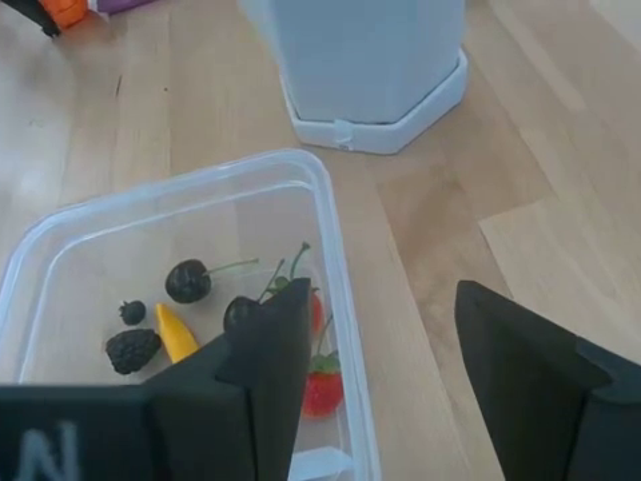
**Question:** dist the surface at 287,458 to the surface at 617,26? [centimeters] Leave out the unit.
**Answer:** 33.9

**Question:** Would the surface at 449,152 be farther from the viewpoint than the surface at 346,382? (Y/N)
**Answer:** Y.

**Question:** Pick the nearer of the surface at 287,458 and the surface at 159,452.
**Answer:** surface at 159,452

